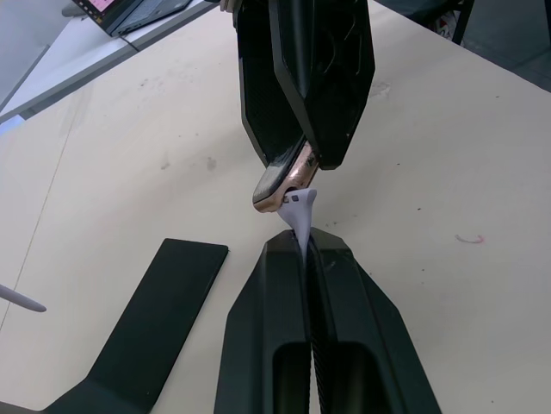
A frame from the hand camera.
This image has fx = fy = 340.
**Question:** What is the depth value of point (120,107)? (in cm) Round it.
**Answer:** 47 cm

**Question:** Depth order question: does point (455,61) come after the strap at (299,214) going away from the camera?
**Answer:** Yes

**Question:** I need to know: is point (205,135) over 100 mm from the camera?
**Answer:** Yes

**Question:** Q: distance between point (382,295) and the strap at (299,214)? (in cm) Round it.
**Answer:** 3 cm

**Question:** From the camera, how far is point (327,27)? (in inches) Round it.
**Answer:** 3 in

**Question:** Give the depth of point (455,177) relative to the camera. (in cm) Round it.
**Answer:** 18 cm

